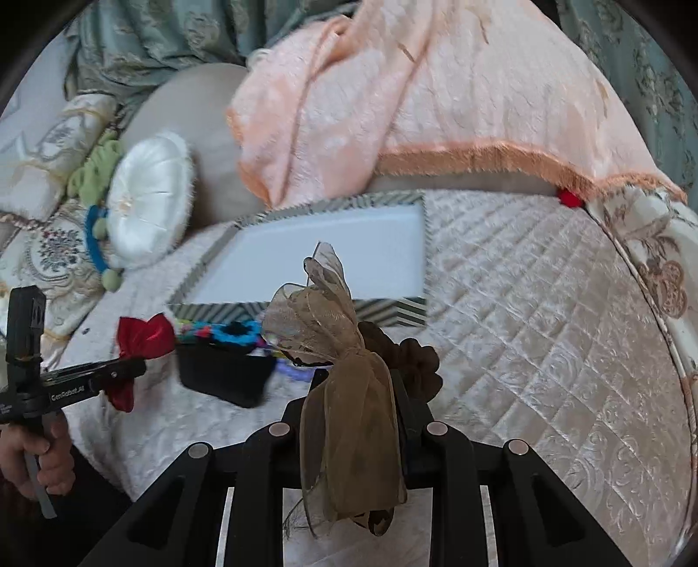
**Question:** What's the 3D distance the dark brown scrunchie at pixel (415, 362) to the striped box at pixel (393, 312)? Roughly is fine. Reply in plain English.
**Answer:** About 83 millimetres.

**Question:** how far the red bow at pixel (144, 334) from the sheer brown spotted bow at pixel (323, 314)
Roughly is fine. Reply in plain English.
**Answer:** Approximately 216 millimetres.

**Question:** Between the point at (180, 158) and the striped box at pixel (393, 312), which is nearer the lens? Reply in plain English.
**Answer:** Should be the striped box at pixel (393, 312).

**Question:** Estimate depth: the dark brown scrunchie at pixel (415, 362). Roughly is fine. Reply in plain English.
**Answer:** The depth is 146 millimetres.

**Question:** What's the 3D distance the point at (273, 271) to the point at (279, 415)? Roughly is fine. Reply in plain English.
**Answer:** Close to 212 millimetres.

